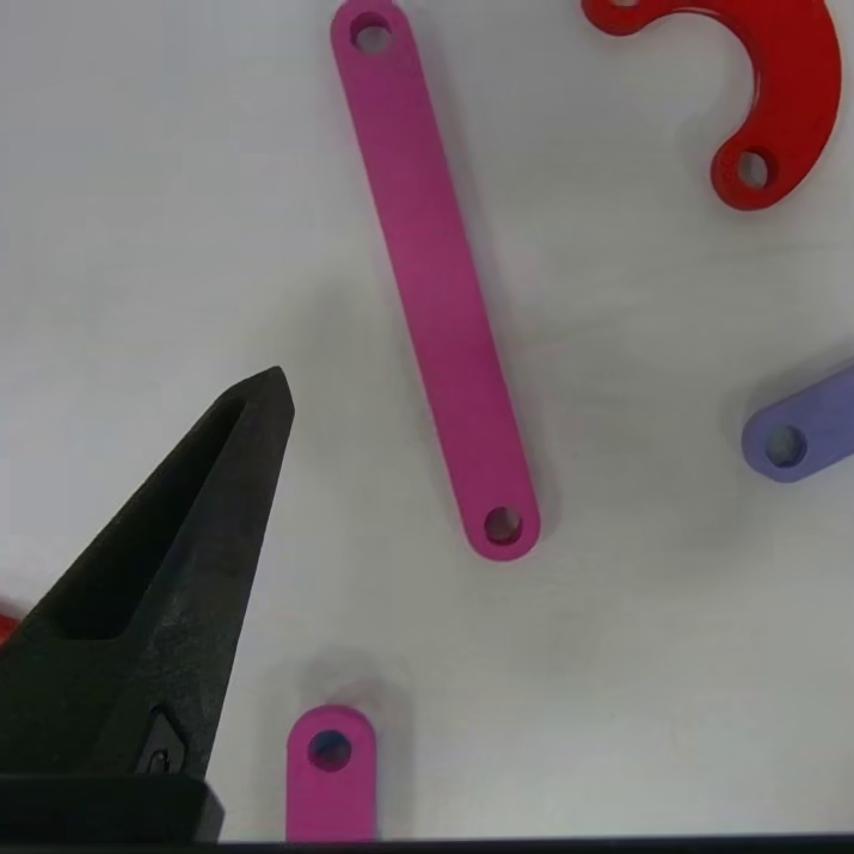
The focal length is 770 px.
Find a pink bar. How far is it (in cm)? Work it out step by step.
Position in the image: (382, 81)
Edges: (399, 288), (474, 268)
Apparent size = √((474 − 399)² + (288 − 268)²) = 78 px
Real size ≈ 1.7 cm
Distance = focal length × real size / apparent size = 770 × 1.7 / 78 = 16.8 cm
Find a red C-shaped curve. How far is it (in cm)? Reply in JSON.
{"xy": [780, 139], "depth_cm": 17.6}
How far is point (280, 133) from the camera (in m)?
0.177
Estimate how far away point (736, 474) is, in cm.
18.7
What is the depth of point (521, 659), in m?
0.185
